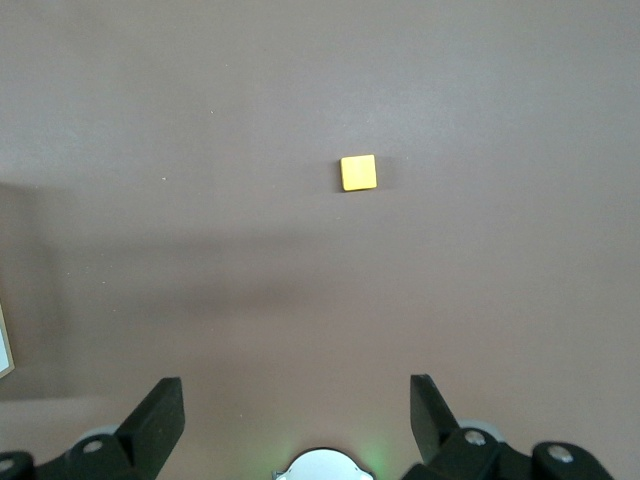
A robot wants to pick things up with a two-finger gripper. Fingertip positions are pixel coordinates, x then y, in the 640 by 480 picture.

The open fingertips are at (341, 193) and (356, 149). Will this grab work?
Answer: Yes

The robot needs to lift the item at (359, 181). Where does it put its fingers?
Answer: [[335, 174], [379, 171]]

